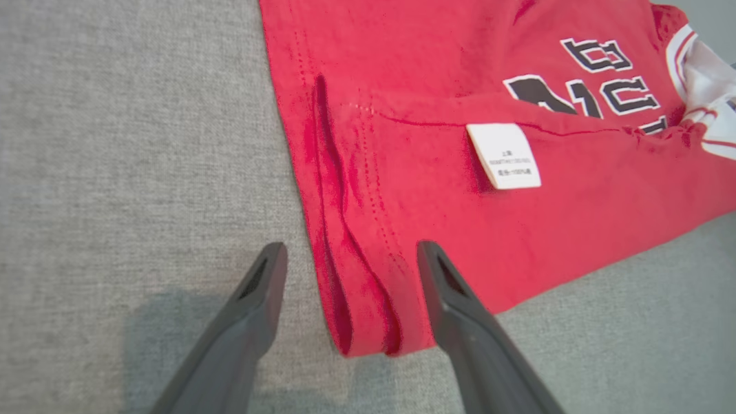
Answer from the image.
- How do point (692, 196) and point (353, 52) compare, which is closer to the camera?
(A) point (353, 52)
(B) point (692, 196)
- A
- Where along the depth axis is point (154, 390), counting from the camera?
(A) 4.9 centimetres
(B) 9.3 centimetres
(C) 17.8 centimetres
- B
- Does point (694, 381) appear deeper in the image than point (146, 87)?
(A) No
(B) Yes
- B
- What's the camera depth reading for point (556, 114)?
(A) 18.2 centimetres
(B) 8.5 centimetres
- A
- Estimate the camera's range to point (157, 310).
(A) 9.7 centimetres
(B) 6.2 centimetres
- A
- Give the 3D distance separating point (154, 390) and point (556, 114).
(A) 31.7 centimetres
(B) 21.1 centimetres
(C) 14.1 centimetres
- B
